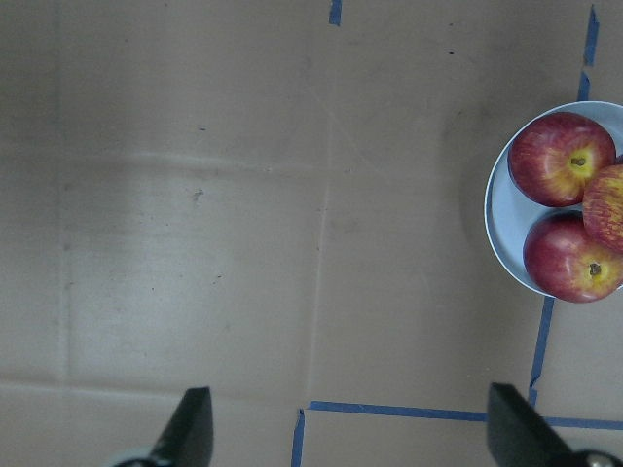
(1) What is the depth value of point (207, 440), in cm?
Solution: Approximately 14.0cm
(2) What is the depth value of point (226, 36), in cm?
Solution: Approximately 41.0cm
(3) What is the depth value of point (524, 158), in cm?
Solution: Approximately 37.6cm
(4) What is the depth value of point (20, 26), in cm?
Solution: Approximately 40.6cm
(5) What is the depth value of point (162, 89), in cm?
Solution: Approximately 41.6cm
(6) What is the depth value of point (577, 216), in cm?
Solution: Approximately 39.1cm
